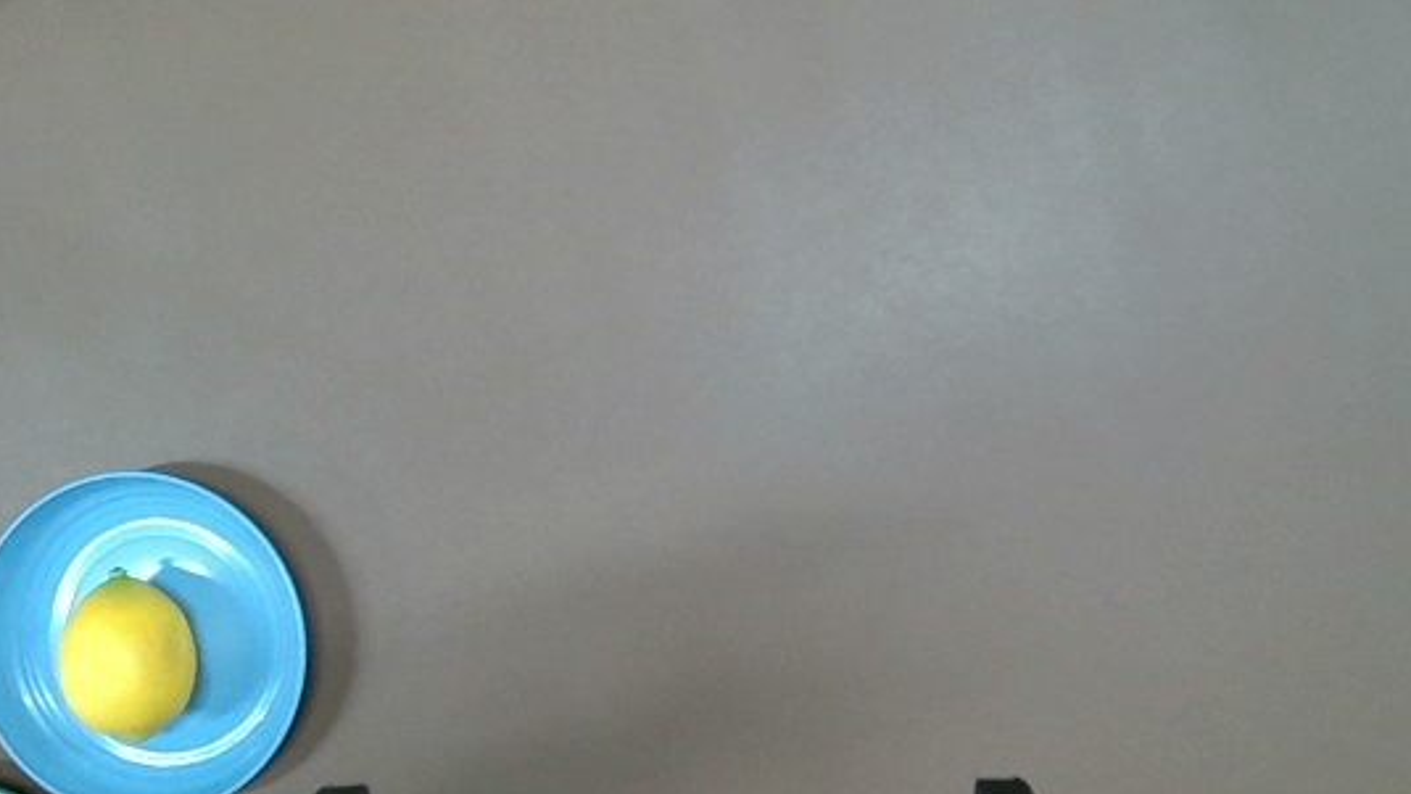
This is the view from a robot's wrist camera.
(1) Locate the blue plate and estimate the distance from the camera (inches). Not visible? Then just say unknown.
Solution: (243,705), 22.8in
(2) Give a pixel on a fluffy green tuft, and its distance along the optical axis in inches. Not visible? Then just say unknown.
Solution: unknown
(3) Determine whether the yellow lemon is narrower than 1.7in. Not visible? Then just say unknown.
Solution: no
